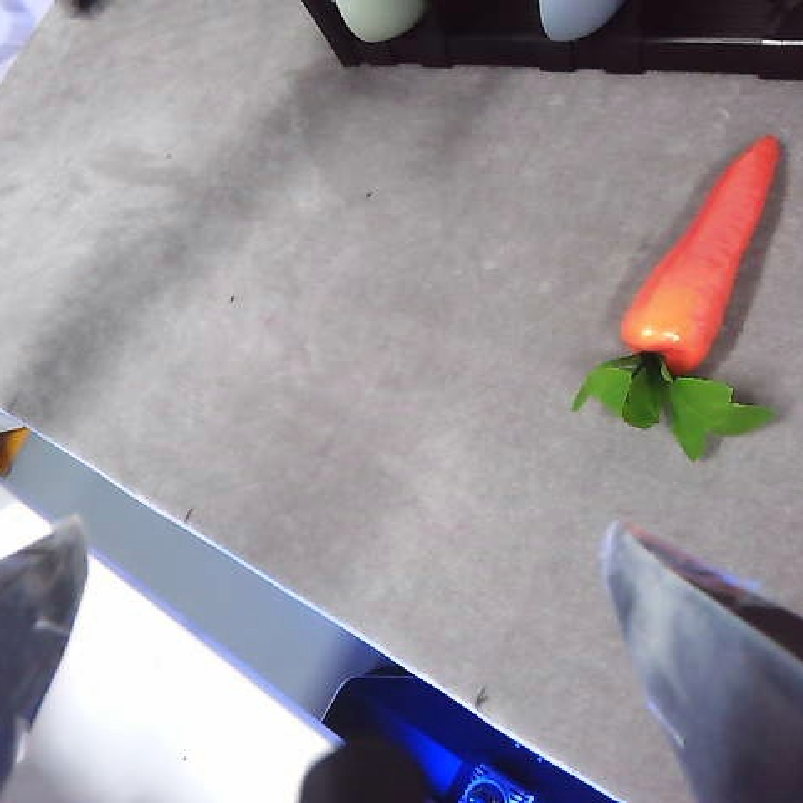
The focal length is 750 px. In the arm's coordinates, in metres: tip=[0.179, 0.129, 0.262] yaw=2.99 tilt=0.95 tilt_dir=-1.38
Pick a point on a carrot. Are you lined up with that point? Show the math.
Carrot: at (701, 258)
Where the gripper would land if lowered straight down: (586, 711)
Error right in the image ≈ 0.088 m
Error up in the image ≈ 0.194 m
Image right, in the arm's axes = (cos(yaw), sin(yaw)) = (cos(2.99), sin(2.99)) = (-0.989, 0.151)
Image up, in the arm's axes = (-sin(yaw), cos(yaw)) = (-0.151, -0.989)
Move = error right × image right + error up × image up = 0.088 × (-0.989, 0.151) + 0.194 × (-0.151, -0.989) = (-0.116, -0.179) m
Target = tip + move = (0.179, 0.129) + (-0.116, -0.179) = (0.063, -0.050) m
Length of the move = √((-0.116)² + (-0.179)²) = 0.213 m
Lined up (within 0.02 m)? 0.213 ≥ 0.02, so no
